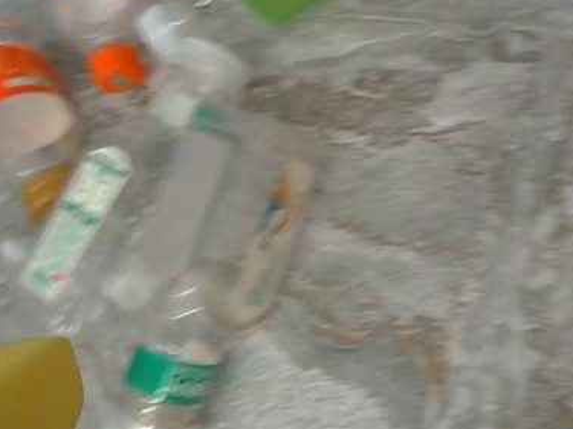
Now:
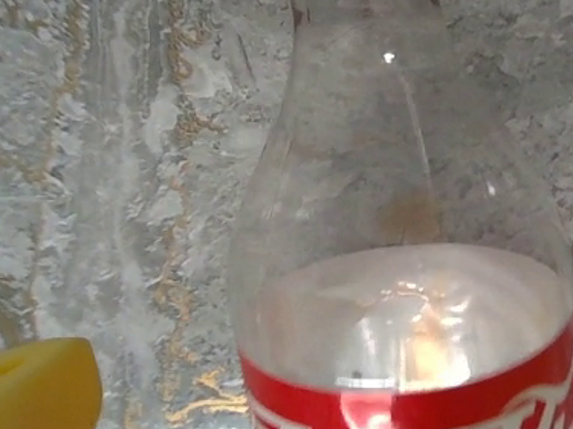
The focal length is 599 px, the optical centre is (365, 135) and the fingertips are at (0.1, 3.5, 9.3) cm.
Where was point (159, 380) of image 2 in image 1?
[527, 399]
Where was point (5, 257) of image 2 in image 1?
[435, 306]
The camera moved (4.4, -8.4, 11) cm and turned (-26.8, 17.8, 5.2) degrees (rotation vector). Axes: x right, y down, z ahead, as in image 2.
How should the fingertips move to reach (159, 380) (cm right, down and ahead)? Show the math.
Same point in image 1: (527, 399)
Lens distortion: small
With the camera's turn undone = (527, 399) rotated by (26.8, -17.8, -5.2) degrees = (338, 93)
Parallax in y = 93 − 380 = -287 px
Pixels from centre = 93 − 135 = -42 px
Depth = (focal length × move down − pixels from centre × move ahead) / parallax = (599 × (-8.4) − (-42) × 11) / (-287) = (-5031.6 − (-462)) / (-287) = -4569.6 / (-287) = 15.9 cm
Right of the camera = (x − centre x) × depth / focal length = (159 − 365) × 15.9 / 599 = -5.5 cm
Down from the camera = (y − centre y) × depth / focal length = (380 − 135) × 15.9 / 599 = 6.5 cm
From the fingertips = (right, down, depth) − fingertips = (-5.5, 6.5, 15.9) − (0.1, 3.5, 9.3) = (-5.6, 3.0, 6.6) cm
Between the fingers? no
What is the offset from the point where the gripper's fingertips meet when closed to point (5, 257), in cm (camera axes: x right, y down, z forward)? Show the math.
Same point in image 1: (435, 306)
Lens distortion: small
With the camera's turn undone = (435, 306) rotated by (26.8, -17.8, -5.2) degrees = (246, 20)
Parallax in x = 246 − 5 = 241 px
Pixels from centre = 246 − 365 = -119 px
Depth = (focal length × move right − pixels from centre × move ahead) / parallax = (599 × 4.4 − (-119) × 11) / 241 = (2635.6 − (-1309)) / 241 = 3944.6 / 241 = 16.4 cm
Right of the camera ≈ -10.0 cm
Down from the camera ≈ 3.4 cm
From the fingertips = (right, down, depth) − fingertips = (-10.0, 3.4, 16.4) − (0.1, 3.5, 9.3) = (-10.1, -0.1, 7.1) cm
Between the fingers? no
